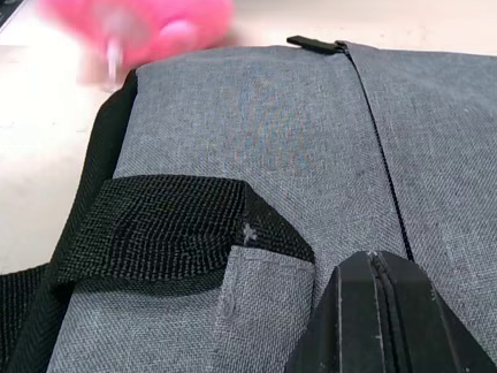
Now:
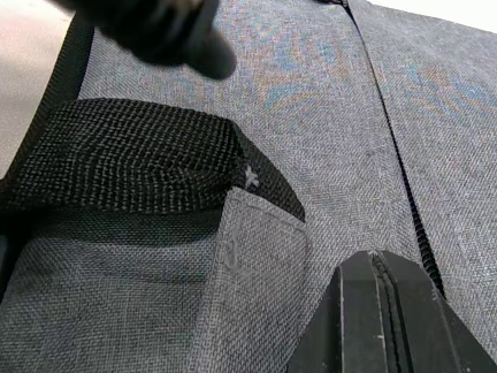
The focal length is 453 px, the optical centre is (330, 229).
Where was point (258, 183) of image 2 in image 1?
moved
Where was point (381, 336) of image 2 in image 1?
on the gripper
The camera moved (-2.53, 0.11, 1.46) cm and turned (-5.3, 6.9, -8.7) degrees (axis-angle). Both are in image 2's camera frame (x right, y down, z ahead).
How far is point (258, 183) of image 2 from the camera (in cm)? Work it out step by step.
Match in image 1: it moved, so can't triangulate
Estimated depth ~ 10.4 cm
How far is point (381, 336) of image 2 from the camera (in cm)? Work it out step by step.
Match in image 1: it moves with the camera, so can't triangulate
Estimated depth ~ 6.6 cm
